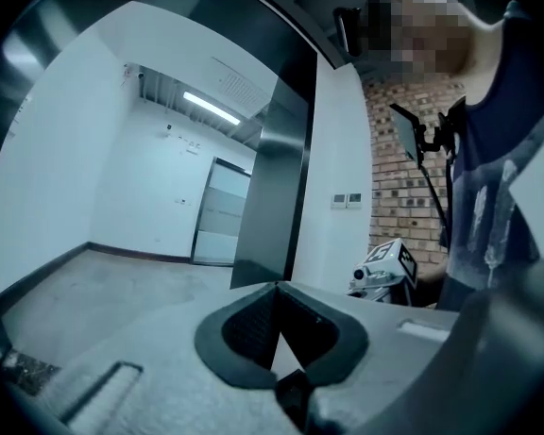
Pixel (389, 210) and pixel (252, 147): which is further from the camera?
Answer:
Pixel (252, 147)
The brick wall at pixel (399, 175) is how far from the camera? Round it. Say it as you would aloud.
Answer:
Sixty-eight centimetres
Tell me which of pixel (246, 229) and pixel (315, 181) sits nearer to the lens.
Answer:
Pixel (315, 181)
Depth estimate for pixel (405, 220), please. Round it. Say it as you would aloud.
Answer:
Sixty-three centimetres
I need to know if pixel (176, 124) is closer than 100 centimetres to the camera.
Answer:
No
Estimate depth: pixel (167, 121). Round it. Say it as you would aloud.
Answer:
Two hundred forty-nine centimetres
